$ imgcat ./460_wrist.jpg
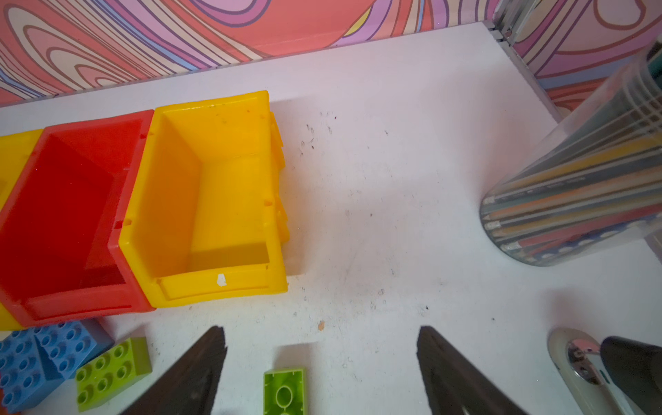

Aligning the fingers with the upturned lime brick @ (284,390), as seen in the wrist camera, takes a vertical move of 120 millimetres down.
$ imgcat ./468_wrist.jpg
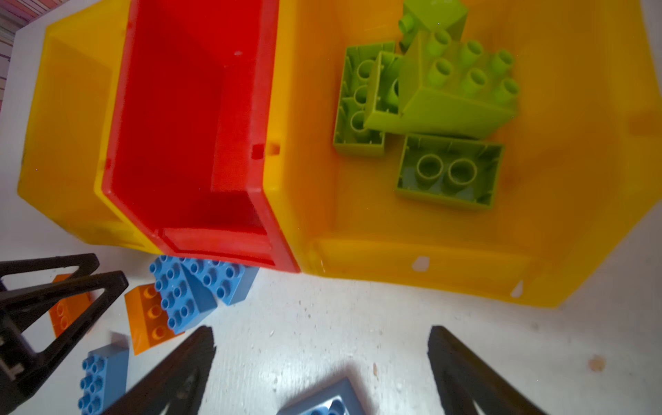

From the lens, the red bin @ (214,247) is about 162 millimetres away.
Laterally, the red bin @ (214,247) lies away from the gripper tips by 76 millimetres to the left.
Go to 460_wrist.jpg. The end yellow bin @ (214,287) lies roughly 146 millimetres from the fingertips.
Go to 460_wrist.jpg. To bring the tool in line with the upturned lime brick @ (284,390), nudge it left.
